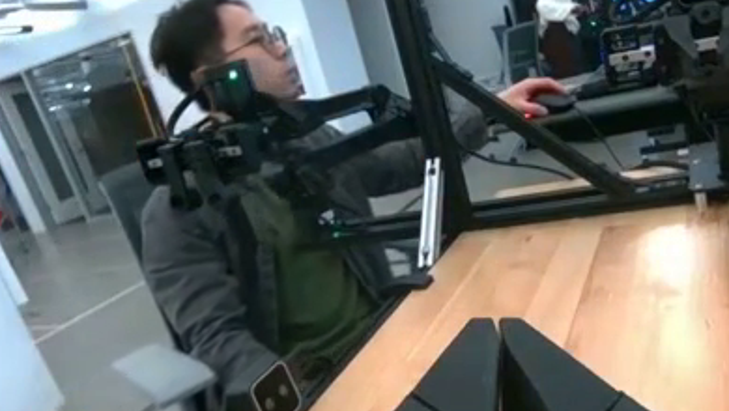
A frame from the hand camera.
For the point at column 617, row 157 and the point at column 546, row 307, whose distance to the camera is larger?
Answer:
point at column 617, row 157
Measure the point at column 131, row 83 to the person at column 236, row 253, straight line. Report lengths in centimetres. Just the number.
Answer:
464.1
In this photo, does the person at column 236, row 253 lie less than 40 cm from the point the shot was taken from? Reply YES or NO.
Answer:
NO
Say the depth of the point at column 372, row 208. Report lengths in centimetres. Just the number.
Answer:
95.5
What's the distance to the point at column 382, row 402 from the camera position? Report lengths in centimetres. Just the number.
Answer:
46.4
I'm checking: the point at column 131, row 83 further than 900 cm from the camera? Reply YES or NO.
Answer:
NO
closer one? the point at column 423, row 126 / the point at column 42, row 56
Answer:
point at column 423, row 126
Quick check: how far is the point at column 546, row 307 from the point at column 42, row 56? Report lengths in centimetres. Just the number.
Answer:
541.3
